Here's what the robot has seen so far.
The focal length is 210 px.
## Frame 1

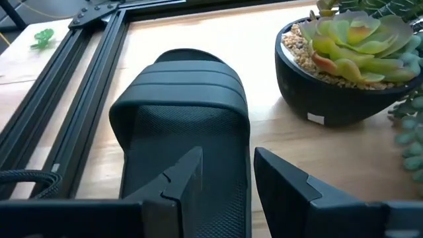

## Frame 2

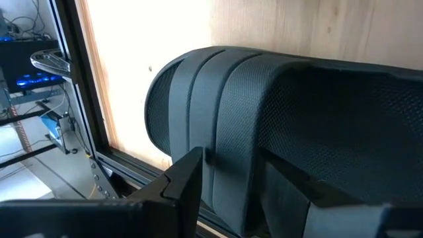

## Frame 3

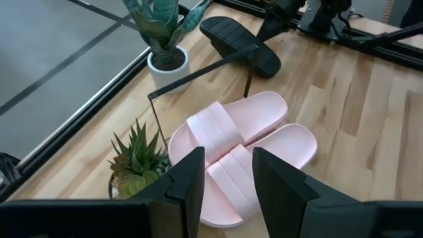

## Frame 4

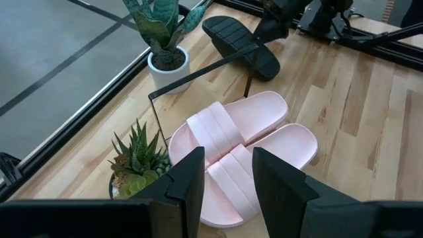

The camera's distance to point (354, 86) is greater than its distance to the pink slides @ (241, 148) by 8.5 inches.
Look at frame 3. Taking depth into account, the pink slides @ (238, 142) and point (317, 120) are 10.2 inches apart.
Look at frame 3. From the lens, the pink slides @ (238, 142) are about 14.0 inches away.
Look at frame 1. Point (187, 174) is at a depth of 2.9 inches.
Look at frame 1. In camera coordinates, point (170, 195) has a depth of 2.4 inches.
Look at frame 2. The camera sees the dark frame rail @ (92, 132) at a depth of 11.5 inches.
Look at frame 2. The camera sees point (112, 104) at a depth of 10.5 inches.
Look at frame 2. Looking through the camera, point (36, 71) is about 88.0 inches away.
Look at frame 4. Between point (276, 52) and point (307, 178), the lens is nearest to point (307, 178).
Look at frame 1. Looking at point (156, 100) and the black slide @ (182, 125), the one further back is the black slide @ (182, 125).
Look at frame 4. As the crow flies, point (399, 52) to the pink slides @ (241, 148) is 24.5 inches.
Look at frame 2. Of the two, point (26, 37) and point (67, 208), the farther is point (26, 37).
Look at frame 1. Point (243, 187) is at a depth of 5.3 inches.
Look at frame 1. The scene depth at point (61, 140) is 7.0 inches.
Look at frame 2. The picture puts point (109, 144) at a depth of 12.1 inches.
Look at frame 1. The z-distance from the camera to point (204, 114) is 6.5 inches.
